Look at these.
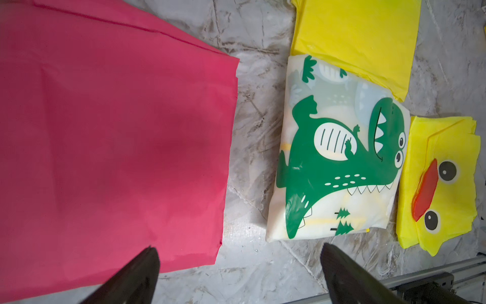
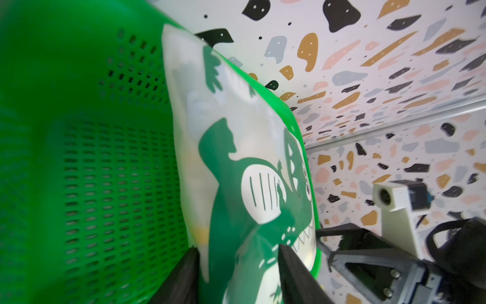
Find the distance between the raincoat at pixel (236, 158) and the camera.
The z-distance from the camera to the raincoat at pixel (236, 158) is 87 millimeters.
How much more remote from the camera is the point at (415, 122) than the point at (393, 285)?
How much farther the point at (415, 122) is than the point at (393, 285) from the camera: 376 millimeters.
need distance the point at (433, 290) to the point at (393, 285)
The Euclidean distance from the point at (433, 290) to the point at (393, 285) measures 32 millimeters.
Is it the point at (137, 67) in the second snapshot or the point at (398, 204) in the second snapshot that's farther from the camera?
When the point at (137, 67) in the second snapshot and the point at (398, 204) in the second snapshot are compared by camera distance, the farther is the point at (398, 204) in the second snapshot.
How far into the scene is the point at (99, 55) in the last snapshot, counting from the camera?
In camera coordinates, the point at (99, 55) in the last snapshot has a depth of 118 millimeters.
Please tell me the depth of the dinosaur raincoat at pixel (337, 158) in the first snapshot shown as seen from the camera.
From the look of it, the dinosaur raincoat at pixel (337, 158) in the first snapshot shown is 210 millimeters from the camera.
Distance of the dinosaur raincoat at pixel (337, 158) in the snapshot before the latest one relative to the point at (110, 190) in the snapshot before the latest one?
The Euclidean distance from the point at (110, 190) in the snapshot before the latest one to the dinosaur raincoat at pixel (337, 158) in the snapshot before the latest one measures 235 millimeters.
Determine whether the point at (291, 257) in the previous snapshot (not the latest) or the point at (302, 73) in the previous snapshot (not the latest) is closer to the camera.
Between the point at (291, 257) in the previous snapshot (not the latest) and the point at (302, 73) in the previous snapshot (not the latest), the lens is nearest to the point at (302, 73) in the previous snapshot (not the latest).
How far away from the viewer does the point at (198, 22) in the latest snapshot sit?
The point at (198, 22) in the latest snapshot is at a depth of 144 millimeters.
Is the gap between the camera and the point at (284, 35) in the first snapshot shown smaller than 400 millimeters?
Yep.
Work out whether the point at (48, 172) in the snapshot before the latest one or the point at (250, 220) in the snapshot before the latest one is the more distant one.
Between the point at (48, 172) in the snapshot before the latest one and the point at (250, 220) in the snapshot before the latest one, the one lying at greater depth is the point at (250, 220) in the snapshot before the latest one.
